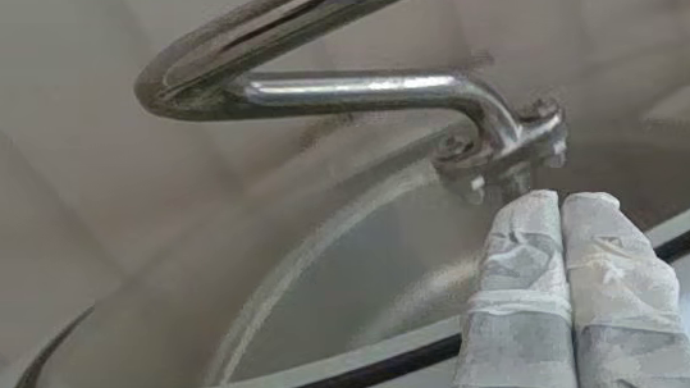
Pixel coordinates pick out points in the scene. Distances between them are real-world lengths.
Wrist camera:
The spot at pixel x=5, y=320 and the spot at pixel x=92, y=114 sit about 12.4 cm from each other.
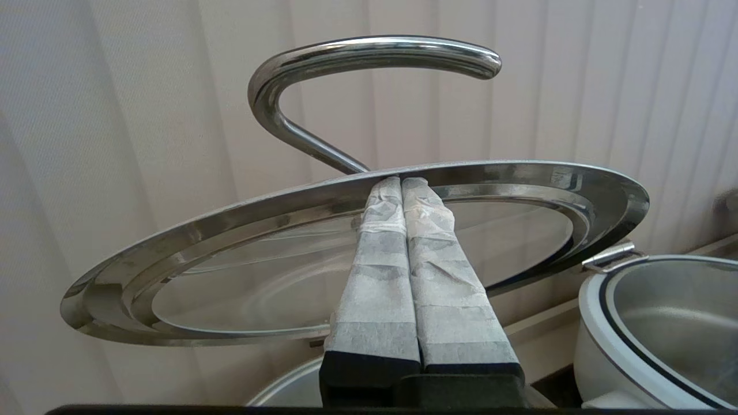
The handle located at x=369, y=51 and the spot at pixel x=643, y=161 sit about 62.1 cm from each other.
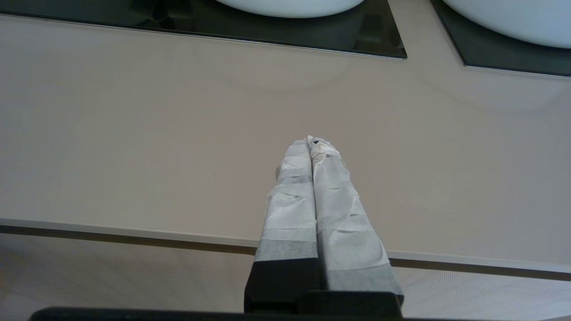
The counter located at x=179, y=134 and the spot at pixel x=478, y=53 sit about 41.8 cm from each other.
